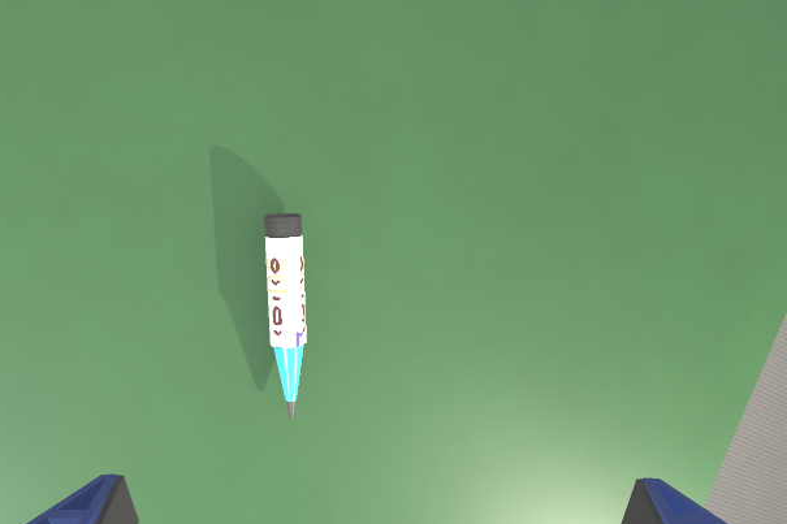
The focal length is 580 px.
<question>I need the approach-axis distance from the fingertips to the spot at pixel (314, 343). I need it in cm. No need to be exact. Number only.</question>
<answer>17</answer>
<question>What side-to-side motion aligns the claw with the marker? I need it in cm. No need to be exact. Number only. Use signs: + is right.</question>
<answer>-5</answer>
<question>What's the horizontal offset of the spot at pixel (137, 38) from the tool tip in this view? I need it in cm. No need to be exact. Number only. Positive means right.</question>
<answer>-11</answer>
<question>In the gripper's frame of reference, is the spot at pixel (137, 38) up or down from the jaws' axis, and how much? I need it in cm. No need to be exact. Number only. Count down as positive.</question>
<answer>-6</answer>
<question>Sideways, where's the spot at pixel (314, 343) compared to the fingertips? I need it in cm. No need to be exact. Number only. Count right as positive.</question>
<answer>-3</answer>
<question>quick check: the spot at pixel (403, 460) left or right of the tool tip</question>
<answer>right</answer>
